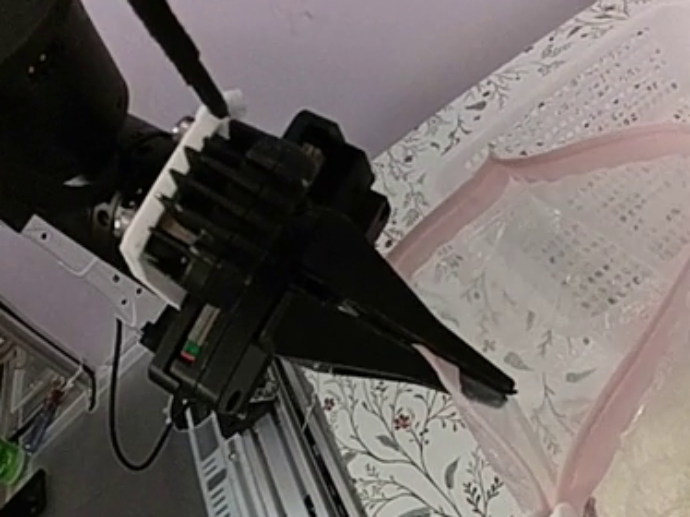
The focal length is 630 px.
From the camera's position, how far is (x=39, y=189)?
0.678 feet

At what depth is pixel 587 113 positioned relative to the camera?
64.0 cm

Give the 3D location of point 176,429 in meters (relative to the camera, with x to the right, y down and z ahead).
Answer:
(-0.207, 0.202, 0.725)

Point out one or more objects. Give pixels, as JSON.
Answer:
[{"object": "bag", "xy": [637, 320]}, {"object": "cauliflower", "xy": [655, 486]}]

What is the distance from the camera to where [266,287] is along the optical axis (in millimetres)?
187

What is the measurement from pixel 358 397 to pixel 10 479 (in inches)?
26.14

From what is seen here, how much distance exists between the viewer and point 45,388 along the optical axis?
100.4 centimetres

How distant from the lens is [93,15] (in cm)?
69.0

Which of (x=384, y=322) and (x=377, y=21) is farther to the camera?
(x=377, y=21)

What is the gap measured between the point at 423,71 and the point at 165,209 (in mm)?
794

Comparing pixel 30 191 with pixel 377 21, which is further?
pixel 377 21

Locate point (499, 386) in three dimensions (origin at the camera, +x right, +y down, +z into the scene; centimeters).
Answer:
(4.8, 4.0, 19.1)

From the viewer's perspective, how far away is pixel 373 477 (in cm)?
52.5

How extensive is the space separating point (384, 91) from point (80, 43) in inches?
28.19

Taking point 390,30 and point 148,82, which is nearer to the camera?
point 148,82

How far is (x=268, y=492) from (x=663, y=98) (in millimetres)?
576

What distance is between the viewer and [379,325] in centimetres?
19.2

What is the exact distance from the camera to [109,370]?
89.7 cm
